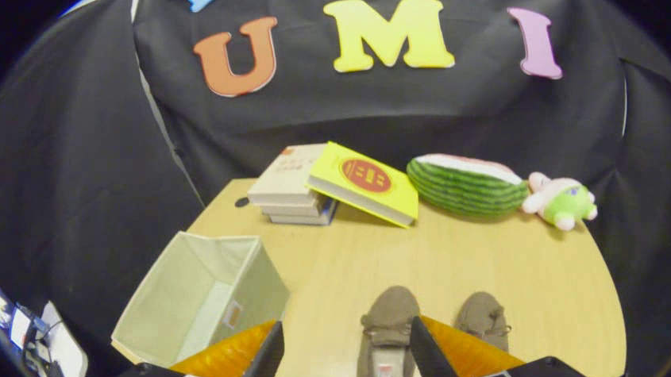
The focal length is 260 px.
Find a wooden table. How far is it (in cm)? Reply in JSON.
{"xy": [542, 287], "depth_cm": 39.5}
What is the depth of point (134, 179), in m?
0.80
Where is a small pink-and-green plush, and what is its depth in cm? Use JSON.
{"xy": [562, 204], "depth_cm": 45.4}
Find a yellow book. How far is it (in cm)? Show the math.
Position in the image: (368, 182)
Endpoints: (315, 162), (417, 206)
Size in the image = sqrt((417 - 315)^2 + (206 - 162)^2) = 111 px
Real size: about 27.1 cm
Depth = focal length * real size / size in the image = 260 * 27.1 / 111 = 63.5 cm
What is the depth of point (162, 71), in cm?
67.2
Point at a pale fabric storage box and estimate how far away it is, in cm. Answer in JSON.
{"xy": [201, 299], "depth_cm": 48.9}
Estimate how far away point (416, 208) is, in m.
0.60
